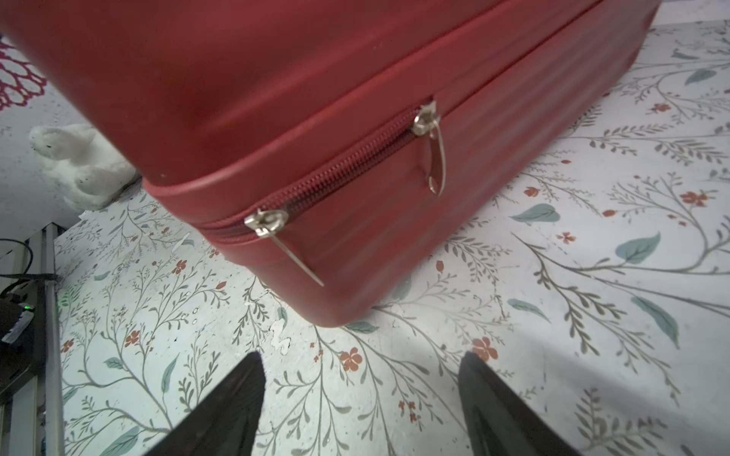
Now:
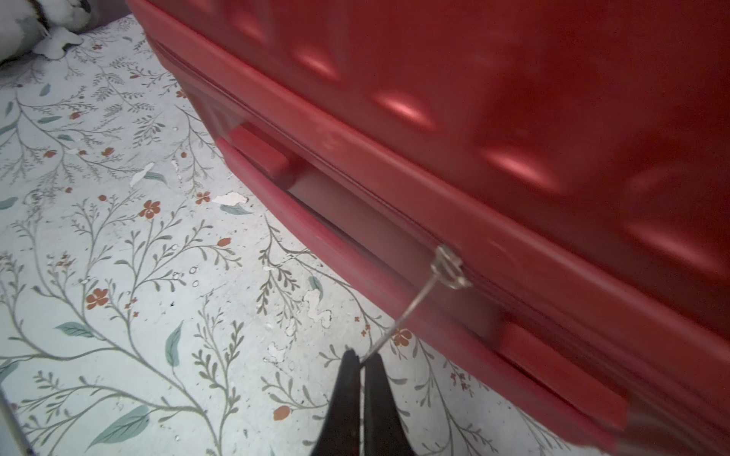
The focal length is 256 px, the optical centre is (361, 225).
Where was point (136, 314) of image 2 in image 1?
[151, 349]
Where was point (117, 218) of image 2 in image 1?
[158, 276]
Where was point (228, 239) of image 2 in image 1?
[224, 283]
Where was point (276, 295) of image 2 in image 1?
[249, 326]
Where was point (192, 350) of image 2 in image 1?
[180, 378]
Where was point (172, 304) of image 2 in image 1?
[175, 340]
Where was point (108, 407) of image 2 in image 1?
[116, 426]
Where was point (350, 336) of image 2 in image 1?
[304, 361]
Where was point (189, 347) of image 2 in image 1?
[178, 375]
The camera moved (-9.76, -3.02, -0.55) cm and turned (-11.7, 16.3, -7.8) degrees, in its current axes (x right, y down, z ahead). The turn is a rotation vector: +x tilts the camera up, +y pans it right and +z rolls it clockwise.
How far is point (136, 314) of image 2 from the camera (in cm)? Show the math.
Same point in image 1: (151, 349)
Lens distortion: small, but non-square pixels can throw off triangulation
Depth by eye ≈ 19.2 cm
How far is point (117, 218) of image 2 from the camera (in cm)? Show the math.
Same point in image 1: (158, 276)
Lens distortion: small
Without the rotation = (158, 276) rotated by (11.7, -16.3, 7.8) degrees = (0, 188)
Parallax in x = 0 - 117 = -117 px
Pixels from centre = 0 - 361 = -361 px
Depth = (focal length * move right - pixels from centre * move ahead) / parallax = (256 * (-9.76) - (-361) * (-0.55)) / (-117) = (-2498.56 - 198.55) / (-117) = -2697.11 / (-117) = 23.1 cm
